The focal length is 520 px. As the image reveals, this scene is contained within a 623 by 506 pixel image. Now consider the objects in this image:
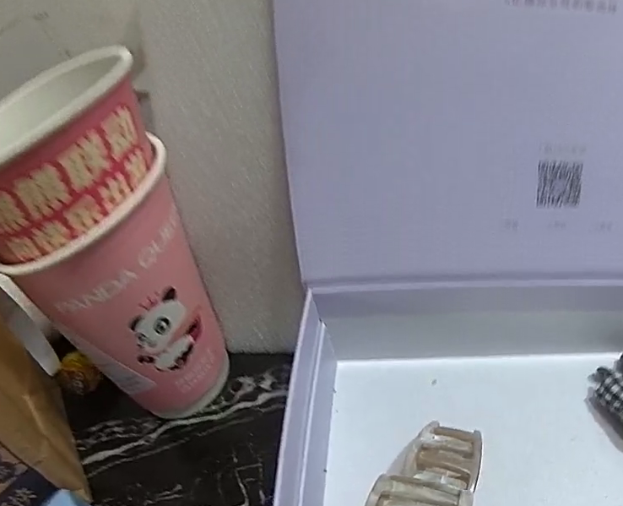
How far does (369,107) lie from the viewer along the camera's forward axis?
213 mm

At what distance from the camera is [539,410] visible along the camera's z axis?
22.9 cm

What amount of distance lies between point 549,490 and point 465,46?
0.199m

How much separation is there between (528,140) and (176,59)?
0.159 metres

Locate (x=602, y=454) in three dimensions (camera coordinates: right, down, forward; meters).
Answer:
(0.136, 0.092, 0.203)

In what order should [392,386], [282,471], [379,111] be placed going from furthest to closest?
[392,386], [379,111], [282,471]

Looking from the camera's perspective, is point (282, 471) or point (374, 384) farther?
point (374, 384)

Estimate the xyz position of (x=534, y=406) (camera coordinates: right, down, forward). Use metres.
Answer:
(0.110, 0.075, 0.231)

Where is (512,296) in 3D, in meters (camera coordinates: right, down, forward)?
(0.092, 0.018, 0.226)

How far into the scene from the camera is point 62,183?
172 millimetres

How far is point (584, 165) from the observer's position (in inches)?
7.85

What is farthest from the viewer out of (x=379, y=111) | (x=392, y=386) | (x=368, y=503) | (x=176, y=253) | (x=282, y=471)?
(x=392, y=386)

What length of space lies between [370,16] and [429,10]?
2.4cm

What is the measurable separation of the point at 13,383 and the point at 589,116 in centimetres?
30.1

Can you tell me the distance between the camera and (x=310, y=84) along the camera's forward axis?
21.4 cm

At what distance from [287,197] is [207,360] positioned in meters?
0.094

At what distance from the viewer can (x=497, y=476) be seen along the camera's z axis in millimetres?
209

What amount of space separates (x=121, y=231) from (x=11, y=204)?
0.047 meters

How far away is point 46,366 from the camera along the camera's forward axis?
31.7cm

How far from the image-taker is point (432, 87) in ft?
0.671

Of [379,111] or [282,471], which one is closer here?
[282,471]

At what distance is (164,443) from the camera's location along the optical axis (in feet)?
0.881

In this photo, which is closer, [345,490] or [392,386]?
[345,490]
